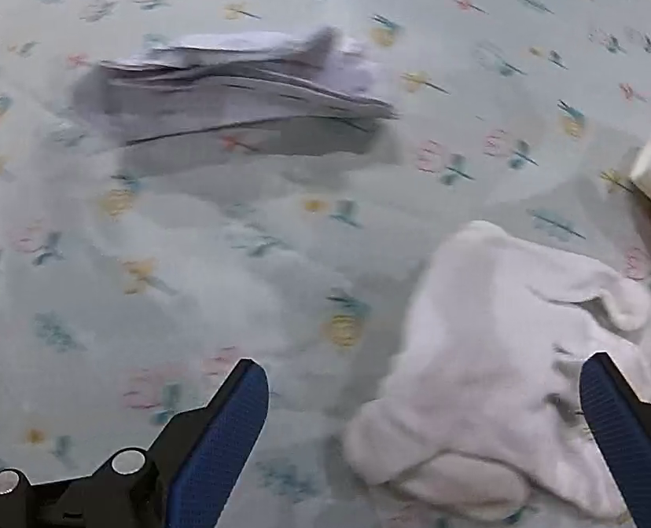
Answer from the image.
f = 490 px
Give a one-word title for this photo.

Fabric

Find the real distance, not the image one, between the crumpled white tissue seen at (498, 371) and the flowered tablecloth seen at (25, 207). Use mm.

Roughly 195 mm in a straight line.

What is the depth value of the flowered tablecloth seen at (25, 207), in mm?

It's 175 mm away.

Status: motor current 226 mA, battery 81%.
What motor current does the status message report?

The motor current is 226 mA.

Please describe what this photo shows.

A pale surface covered with small colourful fruit and flower prints has a folded greyish item near the top and a crumpled white cloth on the right. Two dark gripper fingers with blue inner pads reach in from the bottom corners. A small part of another pale object shows at the right edge.

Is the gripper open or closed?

The gripper is open.

